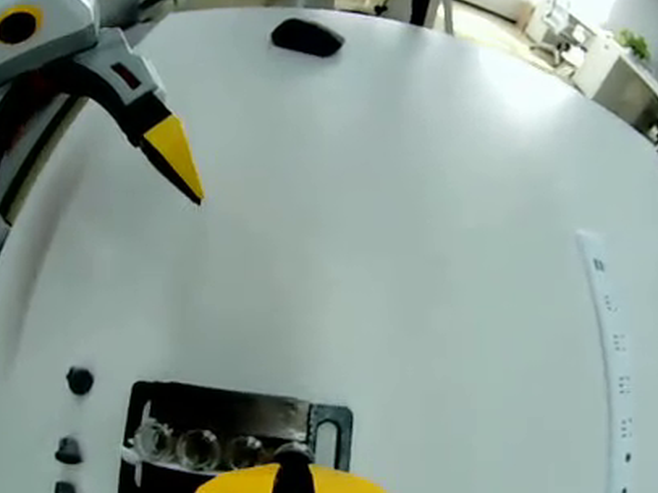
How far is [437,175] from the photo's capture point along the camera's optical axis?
0.30 metres

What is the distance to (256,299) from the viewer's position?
217 millimetres

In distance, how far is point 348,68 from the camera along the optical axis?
0.39m

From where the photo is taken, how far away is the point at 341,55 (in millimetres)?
408

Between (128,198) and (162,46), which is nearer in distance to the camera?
(128,198)

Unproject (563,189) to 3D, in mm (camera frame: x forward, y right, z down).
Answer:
(341, 282, -80)

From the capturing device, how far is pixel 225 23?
0.45 m

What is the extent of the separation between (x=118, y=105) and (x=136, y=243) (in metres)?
0.12

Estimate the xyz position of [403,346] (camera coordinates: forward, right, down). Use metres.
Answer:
(0.215, 0.050, 0.064)

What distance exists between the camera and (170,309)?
0.673 feet

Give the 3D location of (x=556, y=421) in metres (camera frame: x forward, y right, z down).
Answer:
(0.200, 0.185, 0.123)

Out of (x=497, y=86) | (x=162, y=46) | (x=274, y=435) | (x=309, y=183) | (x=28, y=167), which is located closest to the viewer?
(x=274, y=435)

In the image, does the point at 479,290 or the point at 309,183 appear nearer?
the point at 479,290

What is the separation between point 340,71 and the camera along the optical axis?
15.03 inches

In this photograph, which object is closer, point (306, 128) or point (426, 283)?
point (426, 283)

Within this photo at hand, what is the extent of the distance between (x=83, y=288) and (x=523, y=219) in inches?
15.10

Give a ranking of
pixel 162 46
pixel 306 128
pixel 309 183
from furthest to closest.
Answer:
pixel 162 46 → pixel 306 128 → pixel 309 183

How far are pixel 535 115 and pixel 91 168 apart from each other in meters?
0.57

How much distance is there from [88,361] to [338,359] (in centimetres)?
16.8

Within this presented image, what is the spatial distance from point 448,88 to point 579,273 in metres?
0.28

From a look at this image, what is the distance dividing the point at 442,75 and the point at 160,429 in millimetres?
500

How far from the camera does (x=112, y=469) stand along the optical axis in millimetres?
144

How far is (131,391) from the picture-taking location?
170 millimetres
